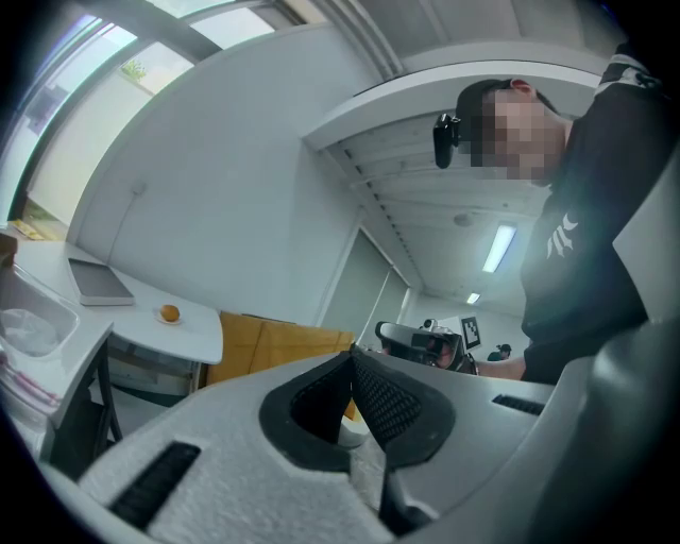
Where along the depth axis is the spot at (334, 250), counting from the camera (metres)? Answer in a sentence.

Its depth is about 2.02 m.

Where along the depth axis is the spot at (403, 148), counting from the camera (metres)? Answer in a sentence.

Its depth is about 1.32 m.

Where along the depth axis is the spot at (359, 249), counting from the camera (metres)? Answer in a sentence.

Its depth is about 2.68 m.

